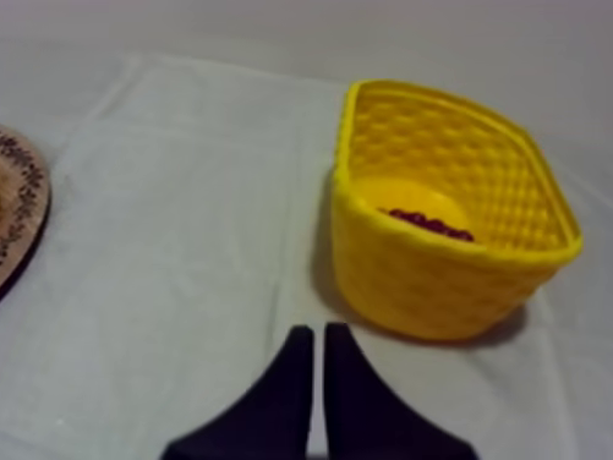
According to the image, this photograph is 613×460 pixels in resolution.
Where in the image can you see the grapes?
[432, 224]

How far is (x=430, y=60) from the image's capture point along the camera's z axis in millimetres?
606

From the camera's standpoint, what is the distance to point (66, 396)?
0.256m

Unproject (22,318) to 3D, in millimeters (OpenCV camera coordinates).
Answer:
(-201, 62, 289)

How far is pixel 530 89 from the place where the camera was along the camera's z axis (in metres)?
0.608

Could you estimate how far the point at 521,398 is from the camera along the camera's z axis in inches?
12.07

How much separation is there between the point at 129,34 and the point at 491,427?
64.8 centimetres

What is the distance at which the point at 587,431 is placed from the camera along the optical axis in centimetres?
28.6

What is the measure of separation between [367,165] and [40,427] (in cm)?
36.2

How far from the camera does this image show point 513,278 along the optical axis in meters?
0.278

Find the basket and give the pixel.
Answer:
(438, 288)

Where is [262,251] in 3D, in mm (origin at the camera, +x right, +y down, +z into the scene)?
(-35, 17, 376)

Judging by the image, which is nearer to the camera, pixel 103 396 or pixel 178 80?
pixel 103 396

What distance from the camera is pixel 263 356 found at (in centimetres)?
30.5

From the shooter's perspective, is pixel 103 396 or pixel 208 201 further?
pixel 208 201

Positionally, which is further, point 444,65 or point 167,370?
point 444,65

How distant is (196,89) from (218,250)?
10.95 inches

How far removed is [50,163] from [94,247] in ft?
0.449

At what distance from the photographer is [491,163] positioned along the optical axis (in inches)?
16.55
